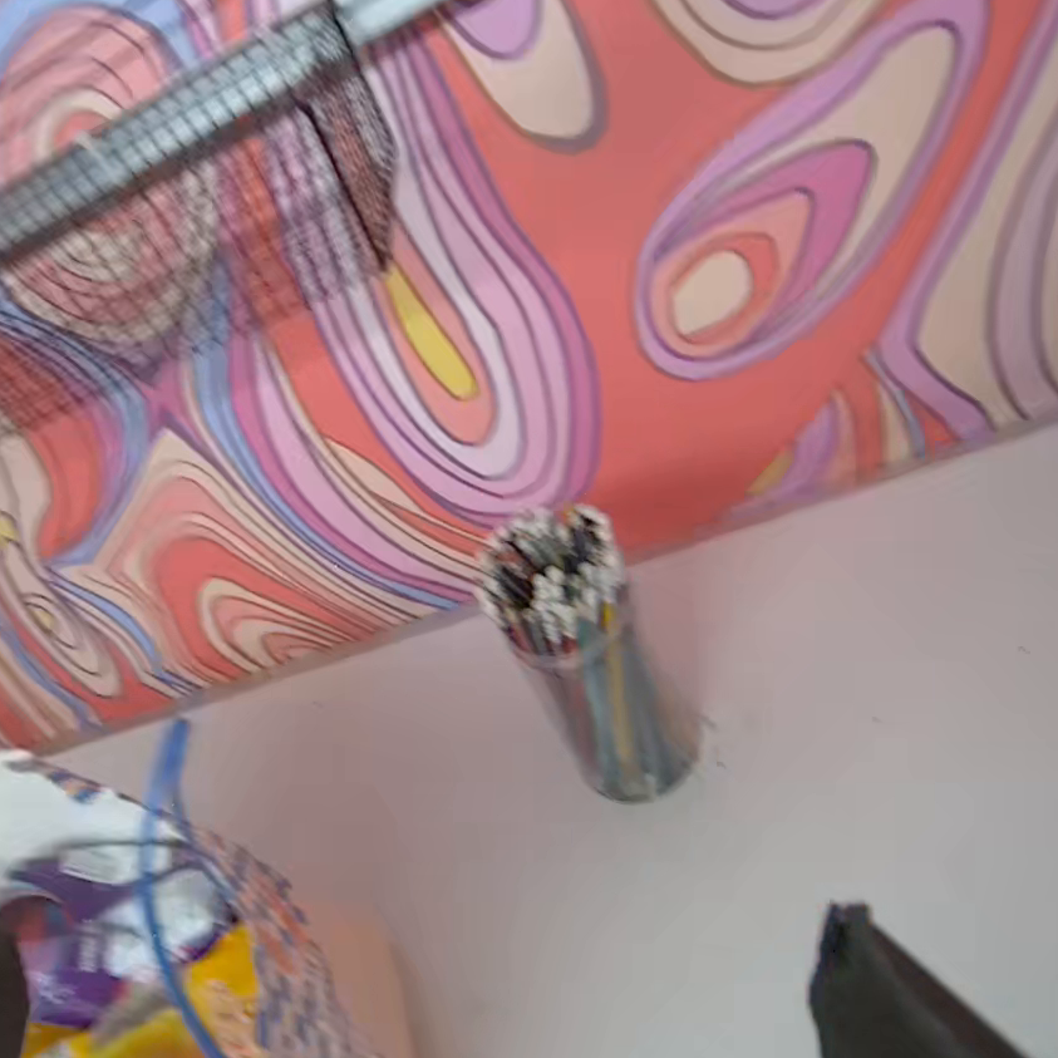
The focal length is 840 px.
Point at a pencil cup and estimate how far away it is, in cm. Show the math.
Position in the image: (624, 728)
Edges: (562, 736), (661, 683)
Size in the image = √((661 - 562)² + (736 - 683)²) = 112 px
True size ≈ 7.0 cm
Depth = focal length · true size / size in the image = 840 · 7.0 / 112 = 52.5 cm
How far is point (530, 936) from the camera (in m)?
0.528
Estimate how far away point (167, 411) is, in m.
0.695
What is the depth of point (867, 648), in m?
0.556
